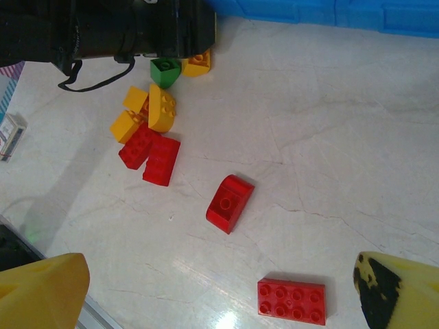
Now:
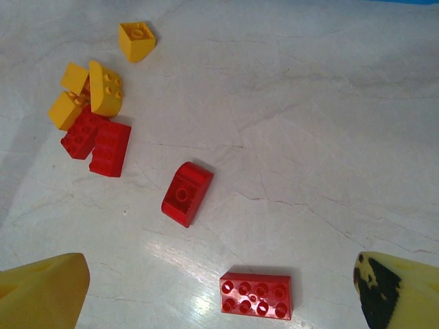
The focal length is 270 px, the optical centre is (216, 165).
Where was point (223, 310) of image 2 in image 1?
[260, 312]
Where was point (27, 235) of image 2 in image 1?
[81, 235]
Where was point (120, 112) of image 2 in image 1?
[171, 129]
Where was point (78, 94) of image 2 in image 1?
[137, 112]
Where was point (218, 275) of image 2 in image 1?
[255, 280]
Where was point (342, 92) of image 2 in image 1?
[376, 116]
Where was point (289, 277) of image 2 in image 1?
[323, 286]
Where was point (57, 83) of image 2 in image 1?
[117, 103]
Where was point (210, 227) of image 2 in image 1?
[249, 235]
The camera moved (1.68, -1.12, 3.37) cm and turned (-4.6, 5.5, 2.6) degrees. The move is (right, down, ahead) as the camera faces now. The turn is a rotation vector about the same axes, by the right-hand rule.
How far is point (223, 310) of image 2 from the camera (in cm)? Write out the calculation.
Same point in image 1: (260, 312)
Lens distortion: small
Without the rotation = (260, 312) rotated by (4.6, -5.5, -2.6) degrees = (238, 282)
Shift in y = 282 - 310 = -28 px
Pixels from centre = 282 - 165 = 117 px
Depth = (focal length × move down - pixels from centre × move ahead) / shift = (270 × (-1.12) - 117 × 3.37) / (-28) = (-302.4 - 394.29) / (-28) = -696.69 / (-28) = 24.9 cm
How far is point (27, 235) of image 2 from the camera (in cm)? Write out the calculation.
Same point in image 1: (81, 235)
Lens distortion: small
Without the rotation = (81, 235) rotated by (4.6, -5.5, -2.6) degrees = (53, 222)
Shift in x = 53 - 27 = 26 px
Pixels from centre = 53 - 216 = -163 px
Depth = (focal length × move right - pixels from centre × move ahead) / shift = (270 × 1.68 - (-163) × 3.37) / 26 = (453.6 - (-549.31)) / 26 = 1002.91 / 26 = 38.6 cm
